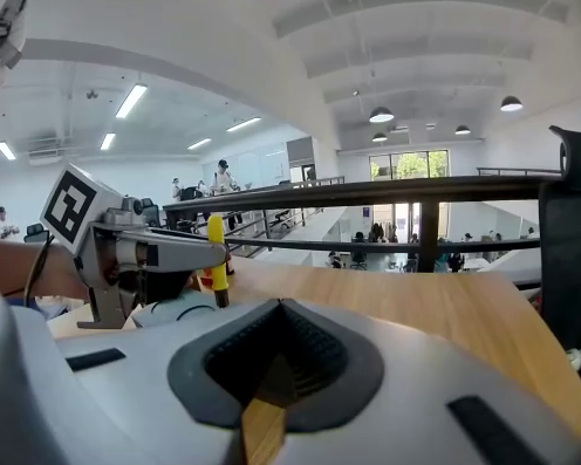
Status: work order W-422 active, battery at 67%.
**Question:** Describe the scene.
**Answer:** A gripper is over a wooden table, with another gripper device to the left near an upright yellow tool. Behind a dark railing is a large, bright white room with people, hanging lamps and a tall window. Some people stand on a raised level to the left, and others are on the floor below.

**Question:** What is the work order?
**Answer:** The work order is W-422.

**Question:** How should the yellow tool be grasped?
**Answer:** Gently, around its yellow handle.

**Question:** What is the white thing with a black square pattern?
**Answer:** It is a cube-shaped block with a fiducial marker on it, attached to the gripper device on the left.

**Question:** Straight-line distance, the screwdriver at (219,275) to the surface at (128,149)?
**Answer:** Between the screwdriver at (219,275) and the surface at (128,149), the distance is 733cm.

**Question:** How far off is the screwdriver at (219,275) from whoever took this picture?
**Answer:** In camera coordinates, the screwdriver at (219,275) has a depth of 17cm.

